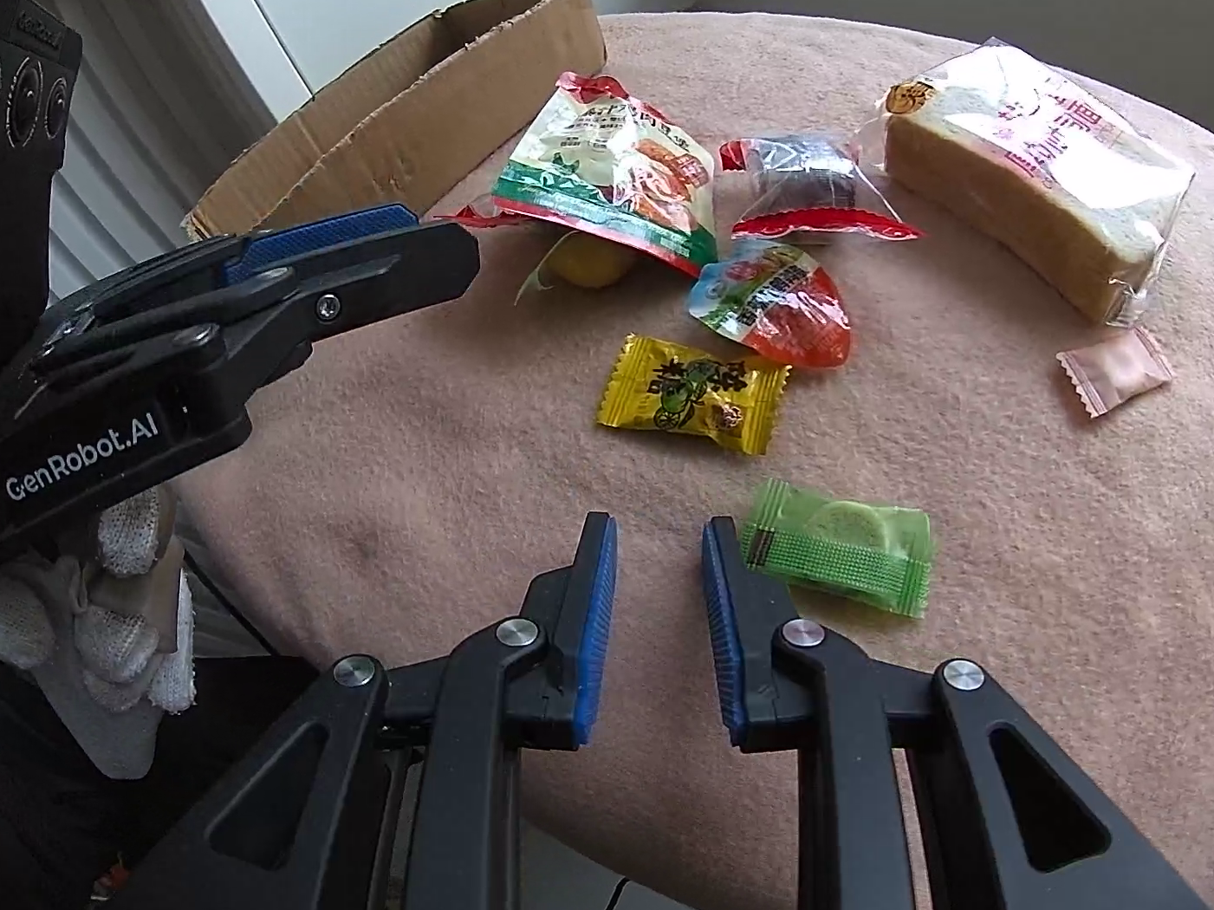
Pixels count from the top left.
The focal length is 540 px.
Moving the green wrapped candy over to the glossy printed pouch requires a horizontal shift in the frame to the left.
Horizontal move in the image needed to bring the small pink sachet to the yellow candy packet: left.
Pushing the small pink sachet to the glossy printed pouch moves it, in depth from the camera, farther
For the small pink sachet to get to the red-and-blue jelly cup, it must be dragged across the image to the left.
the depth move for the green wrapped candy to reach the glossy printed pouch, relative to the camera, is farther
The yellow candy packet, compared to the bagged bread slice, appears on the left side in the image.
The small pink sachet is the target; the vertical direction the glossy printed pouch needs to travel in the image is down.
